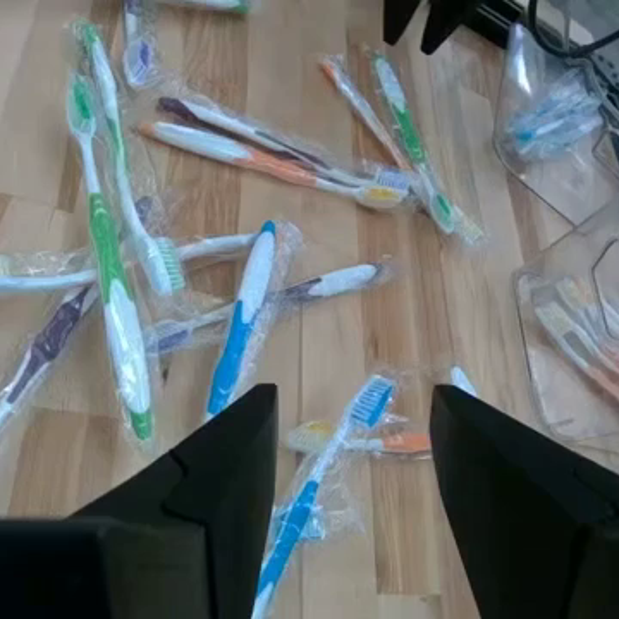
If the camera image were flipped horizontally, on which side of the blue toothbrush at pixel (365, 410) would the green toothbrush at pixel (121, 312) appear, right or left?
right
Suppose the green toothbrush at pixel (121, 312) and the blue toothbrush at pixel (365, 410) switched positions. On which side of the blue toothbrush at pixel (365, 410) would the green toothbrush at pixel (121, 312) then be, left or right?
right
